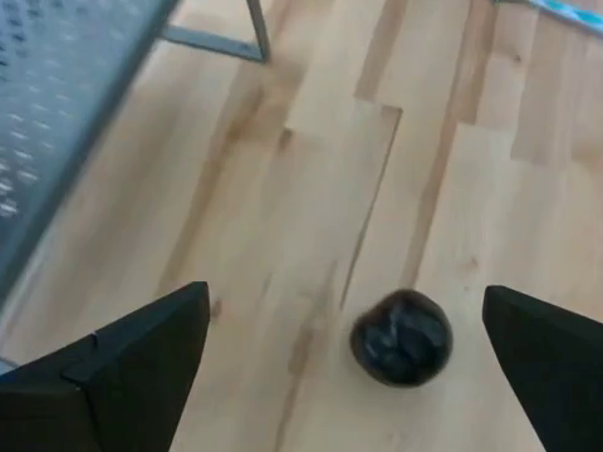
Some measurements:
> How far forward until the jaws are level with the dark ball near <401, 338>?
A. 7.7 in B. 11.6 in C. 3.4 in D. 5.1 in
C. 3.4 in
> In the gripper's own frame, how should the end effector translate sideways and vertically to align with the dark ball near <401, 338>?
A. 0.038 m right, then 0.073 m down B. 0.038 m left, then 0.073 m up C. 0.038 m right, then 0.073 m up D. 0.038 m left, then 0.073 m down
A. 0.038 m right, then 0.073 m down
